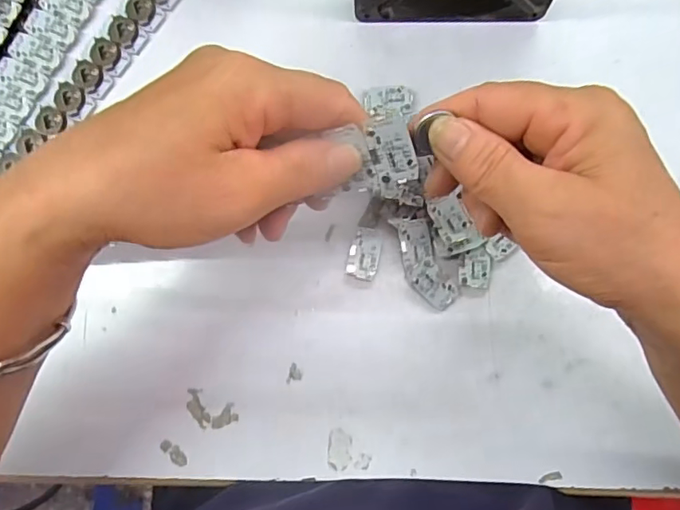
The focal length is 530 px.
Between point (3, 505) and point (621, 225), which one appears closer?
point (621, 225)

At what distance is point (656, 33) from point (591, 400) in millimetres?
235

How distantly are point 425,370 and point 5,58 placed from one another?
0.32 m

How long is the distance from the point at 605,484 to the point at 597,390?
0.170 feet

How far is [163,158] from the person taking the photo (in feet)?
0.59

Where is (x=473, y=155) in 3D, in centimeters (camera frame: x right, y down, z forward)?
(5.1, -3.8, 19.9)

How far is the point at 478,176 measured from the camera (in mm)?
197

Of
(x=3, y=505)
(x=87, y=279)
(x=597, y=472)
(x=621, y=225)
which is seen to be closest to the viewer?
(x=621, y=225)

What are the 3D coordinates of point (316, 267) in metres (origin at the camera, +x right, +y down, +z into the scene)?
(-0.014, 0.007, 0.318)

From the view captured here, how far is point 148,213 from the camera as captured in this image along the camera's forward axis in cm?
18.2

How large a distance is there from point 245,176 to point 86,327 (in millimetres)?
187

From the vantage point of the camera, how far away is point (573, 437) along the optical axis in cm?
29.5

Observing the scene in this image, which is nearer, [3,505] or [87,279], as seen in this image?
[87,279]

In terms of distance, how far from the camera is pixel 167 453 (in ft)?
1.00

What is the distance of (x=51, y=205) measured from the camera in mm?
178

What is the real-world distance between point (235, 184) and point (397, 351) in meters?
0.16

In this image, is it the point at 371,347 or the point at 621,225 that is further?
the point at 371,347

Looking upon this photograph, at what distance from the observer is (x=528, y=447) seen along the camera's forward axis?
0.971 feet

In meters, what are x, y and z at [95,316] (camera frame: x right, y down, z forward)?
(-0.144, 0.037, 0.321)

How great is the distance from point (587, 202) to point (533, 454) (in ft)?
0.59

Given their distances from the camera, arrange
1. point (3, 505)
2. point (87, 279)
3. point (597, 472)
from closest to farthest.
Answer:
point (597, 472), point (87, 279), point (3, 505)

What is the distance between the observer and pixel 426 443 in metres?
0.30

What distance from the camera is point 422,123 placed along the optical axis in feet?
0.69
